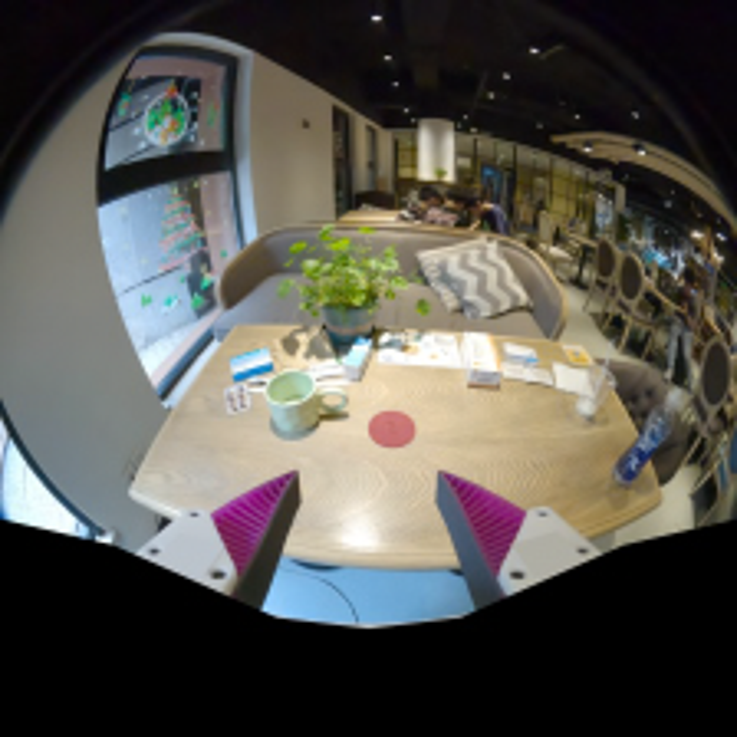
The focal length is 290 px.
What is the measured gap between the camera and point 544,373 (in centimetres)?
66.4

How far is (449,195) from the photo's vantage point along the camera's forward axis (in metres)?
2.020

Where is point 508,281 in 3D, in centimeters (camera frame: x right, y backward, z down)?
(72.2, -133.6, -44.9)

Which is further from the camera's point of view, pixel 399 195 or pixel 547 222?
pixel 399 195

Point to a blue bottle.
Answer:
(649, 439)

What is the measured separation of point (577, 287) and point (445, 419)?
167.53 inches

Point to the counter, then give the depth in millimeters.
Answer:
[363, 495], 430 millimeters

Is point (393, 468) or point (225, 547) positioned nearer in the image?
point (225, 547)

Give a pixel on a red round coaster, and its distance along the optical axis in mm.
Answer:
(393, 429), 540 mm

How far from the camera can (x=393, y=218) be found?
7.998ft

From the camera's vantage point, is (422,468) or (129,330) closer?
(422,468)

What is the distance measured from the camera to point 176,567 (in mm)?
54

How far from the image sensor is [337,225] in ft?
5.167

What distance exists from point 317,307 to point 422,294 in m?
0.976

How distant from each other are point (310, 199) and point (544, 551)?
3111mm

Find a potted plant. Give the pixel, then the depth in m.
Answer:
[343,284], 0.641 m

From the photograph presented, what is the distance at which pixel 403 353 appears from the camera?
731mm

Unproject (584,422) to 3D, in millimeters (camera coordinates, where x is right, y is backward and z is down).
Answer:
(503, -526, 131)

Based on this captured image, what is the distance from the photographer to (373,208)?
324.7cm

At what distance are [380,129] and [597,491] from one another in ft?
21.725

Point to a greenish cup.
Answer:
(294,403)

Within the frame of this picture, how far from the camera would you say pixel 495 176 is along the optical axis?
4.654 m
